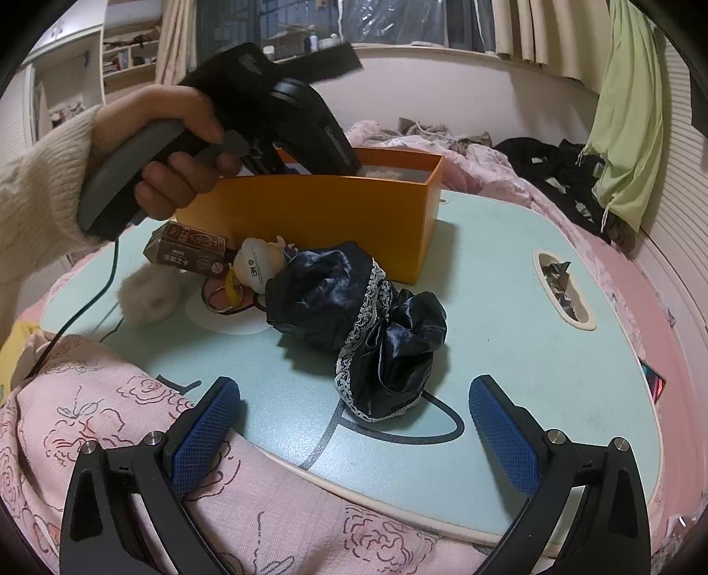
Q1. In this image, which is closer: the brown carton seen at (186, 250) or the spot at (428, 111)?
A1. the brown carton seen at (186, 250)

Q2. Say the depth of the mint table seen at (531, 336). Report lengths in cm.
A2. 14.1 cm

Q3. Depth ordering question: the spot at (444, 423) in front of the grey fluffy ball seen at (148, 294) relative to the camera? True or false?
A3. true

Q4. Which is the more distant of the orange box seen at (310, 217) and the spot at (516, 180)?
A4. the spot at (516, 180)

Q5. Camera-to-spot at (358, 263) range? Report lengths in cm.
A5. 11.4 cm

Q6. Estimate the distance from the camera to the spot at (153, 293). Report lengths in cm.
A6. 14.5 cm

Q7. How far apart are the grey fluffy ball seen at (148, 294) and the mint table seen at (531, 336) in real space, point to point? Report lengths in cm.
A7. 24.7 cm

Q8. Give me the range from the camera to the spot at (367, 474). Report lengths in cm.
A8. 9.0 cm

